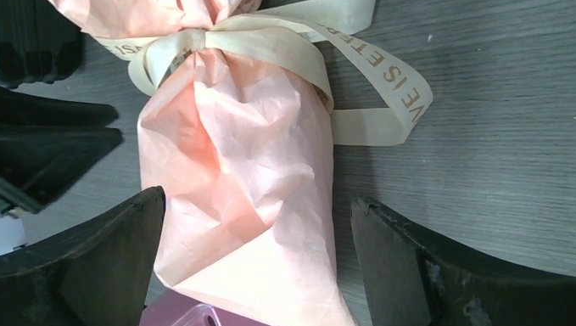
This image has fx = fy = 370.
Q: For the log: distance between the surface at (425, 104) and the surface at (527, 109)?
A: approximately 4.9 cm
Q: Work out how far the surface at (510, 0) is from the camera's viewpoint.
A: approximately 18.9 cm
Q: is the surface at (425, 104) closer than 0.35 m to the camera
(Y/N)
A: Y
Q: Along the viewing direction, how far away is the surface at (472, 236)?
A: approximately 22.8 cm
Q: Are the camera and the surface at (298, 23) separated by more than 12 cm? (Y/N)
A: Y
